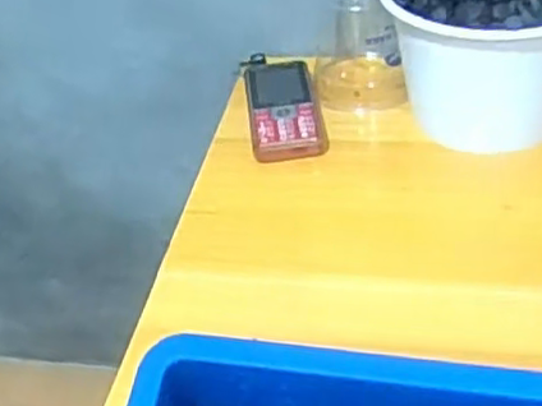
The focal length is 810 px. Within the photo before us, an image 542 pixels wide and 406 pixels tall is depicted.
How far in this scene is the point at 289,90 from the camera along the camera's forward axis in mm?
690

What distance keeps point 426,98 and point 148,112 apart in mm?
336

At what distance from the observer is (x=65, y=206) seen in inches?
38.44

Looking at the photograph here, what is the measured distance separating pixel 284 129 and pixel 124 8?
223 mm

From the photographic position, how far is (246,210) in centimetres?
63.5

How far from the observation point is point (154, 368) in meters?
0.35

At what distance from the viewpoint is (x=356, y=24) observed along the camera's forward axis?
2.360ft

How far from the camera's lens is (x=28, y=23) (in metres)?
0.79

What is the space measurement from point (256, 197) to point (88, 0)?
0.880 ft

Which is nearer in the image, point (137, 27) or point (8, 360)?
point (137, 27)

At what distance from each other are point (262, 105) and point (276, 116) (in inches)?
0.99

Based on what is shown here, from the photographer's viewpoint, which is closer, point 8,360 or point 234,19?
point 234,19

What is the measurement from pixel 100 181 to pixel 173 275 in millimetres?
398

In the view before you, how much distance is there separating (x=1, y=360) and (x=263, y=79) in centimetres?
69.6

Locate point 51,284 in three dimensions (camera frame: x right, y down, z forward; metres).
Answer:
(-0.295, 0.109, 1.102)

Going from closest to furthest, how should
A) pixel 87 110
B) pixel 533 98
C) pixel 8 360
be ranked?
pixel 533 98 → pixel 87 110 → pixel 8 360

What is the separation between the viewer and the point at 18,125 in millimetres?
887

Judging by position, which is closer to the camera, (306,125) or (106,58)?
(306,125)

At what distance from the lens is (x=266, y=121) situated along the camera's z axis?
0.66m

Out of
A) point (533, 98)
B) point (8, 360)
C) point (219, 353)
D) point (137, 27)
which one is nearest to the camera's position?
point (219, 353)

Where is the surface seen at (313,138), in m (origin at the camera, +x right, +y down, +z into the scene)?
(0.034, -0.051, 0.636)

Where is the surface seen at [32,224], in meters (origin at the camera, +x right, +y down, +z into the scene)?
(-0.296, 0.026, 1.015)

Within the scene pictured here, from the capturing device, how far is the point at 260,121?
0.66 metres
